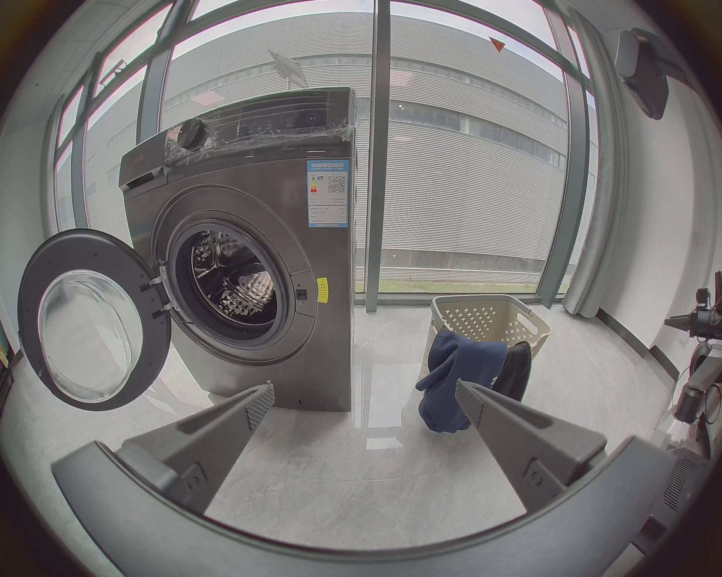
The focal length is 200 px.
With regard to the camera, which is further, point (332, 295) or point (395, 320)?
point (395, 320)

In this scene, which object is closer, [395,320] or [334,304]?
[334,304]

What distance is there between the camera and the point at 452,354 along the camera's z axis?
1.436 feet

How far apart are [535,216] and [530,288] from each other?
61.8cm

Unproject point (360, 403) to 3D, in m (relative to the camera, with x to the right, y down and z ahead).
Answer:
(-0.002, 0.417, 0.644)

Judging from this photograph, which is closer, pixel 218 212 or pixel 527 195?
pixel 218 212

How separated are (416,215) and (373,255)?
0.367 m

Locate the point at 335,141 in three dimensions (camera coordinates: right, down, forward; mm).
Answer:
(-38, -226, 255)

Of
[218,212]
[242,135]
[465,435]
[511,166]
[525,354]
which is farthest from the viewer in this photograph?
[511,166]

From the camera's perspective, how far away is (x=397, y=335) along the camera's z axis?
991mm

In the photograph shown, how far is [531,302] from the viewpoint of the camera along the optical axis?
1310mm

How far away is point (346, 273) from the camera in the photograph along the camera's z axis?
1.190 ft

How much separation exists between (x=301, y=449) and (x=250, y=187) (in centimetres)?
69.5

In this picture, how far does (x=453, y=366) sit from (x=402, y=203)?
36.00 inches

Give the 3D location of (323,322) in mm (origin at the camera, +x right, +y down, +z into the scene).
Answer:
(-80, 75, 413)

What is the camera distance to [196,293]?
44.9 centimetres

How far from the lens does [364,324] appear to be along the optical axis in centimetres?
106.7

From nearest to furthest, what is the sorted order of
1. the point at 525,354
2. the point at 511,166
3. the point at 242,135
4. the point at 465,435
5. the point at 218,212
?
the point at 242,135 < the point at 218,212 < the point at 525,354 < the point at 465,435 < the point at 511,166

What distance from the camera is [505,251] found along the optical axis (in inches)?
46.94

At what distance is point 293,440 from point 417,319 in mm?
880

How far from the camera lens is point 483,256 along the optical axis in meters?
1.206

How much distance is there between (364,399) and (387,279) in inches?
30.72

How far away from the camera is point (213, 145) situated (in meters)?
0.238
